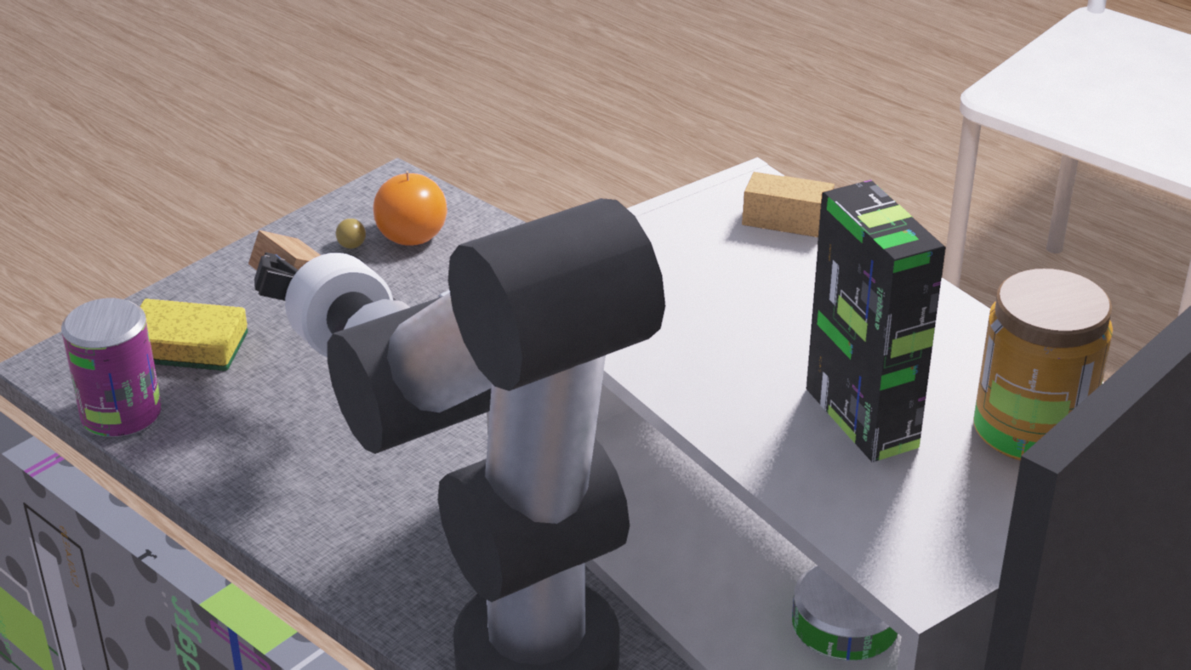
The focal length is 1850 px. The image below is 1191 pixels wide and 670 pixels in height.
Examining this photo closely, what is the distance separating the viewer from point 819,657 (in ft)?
4.744

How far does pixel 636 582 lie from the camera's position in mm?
1514

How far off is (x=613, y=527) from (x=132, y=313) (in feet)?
1.809

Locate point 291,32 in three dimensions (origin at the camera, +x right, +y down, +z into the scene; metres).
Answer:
(-0.644, -0.640, 3.911)

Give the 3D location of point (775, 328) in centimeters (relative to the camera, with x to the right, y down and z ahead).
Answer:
(14.1, -0.5, 144.6)

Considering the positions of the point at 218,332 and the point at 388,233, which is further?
the point at 388,233

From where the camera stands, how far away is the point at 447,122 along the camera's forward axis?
359.9cm

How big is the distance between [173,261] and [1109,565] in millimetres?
2444

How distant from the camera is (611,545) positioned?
4.482 ft

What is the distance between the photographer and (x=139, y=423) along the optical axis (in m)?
1.687

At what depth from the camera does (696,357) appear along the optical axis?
141.6cm

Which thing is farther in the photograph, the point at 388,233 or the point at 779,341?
the point at 388,233

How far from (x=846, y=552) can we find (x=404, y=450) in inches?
21.85

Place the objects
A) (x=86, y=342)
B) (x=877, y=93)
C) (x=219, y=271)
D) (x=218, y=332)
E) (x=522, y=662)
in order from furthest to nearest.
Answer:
(x=877, y=93)
(x=219, y=271)
(x=218, y=332)
(x=86, y=342)
(x=522, y=662)

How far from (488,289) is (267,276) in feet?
1.543

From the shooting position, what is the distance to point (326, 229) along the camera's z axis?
1.973m

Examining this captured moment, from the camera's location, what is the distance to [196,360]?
1.768 m

